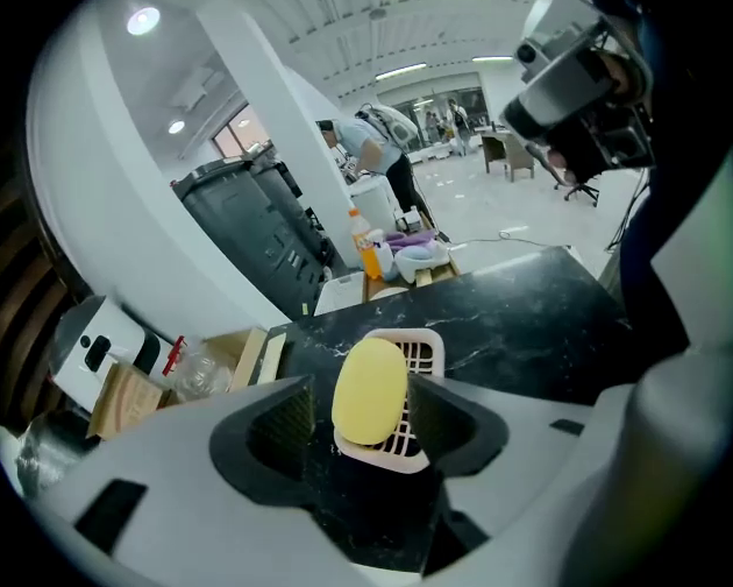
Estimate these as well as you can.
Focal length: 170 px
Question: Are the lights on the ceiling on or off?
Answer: They are on.

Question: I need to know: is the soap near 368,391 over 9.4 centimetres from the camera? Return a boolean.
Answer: True

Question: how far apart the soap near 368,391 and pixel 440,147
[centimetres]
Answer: 595.4 centimetres

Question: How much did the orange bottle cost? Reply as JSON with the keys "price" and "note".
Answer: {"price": null, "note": "The photo can't show what the bottle cost."}

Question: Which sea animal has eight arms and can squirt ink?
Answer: An octopus

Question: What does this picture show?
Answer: A gripper's two dark jaws are around a yellow, rounded object on a pale slotted tray on a black marbled surface, with a bright white room and people in the background.

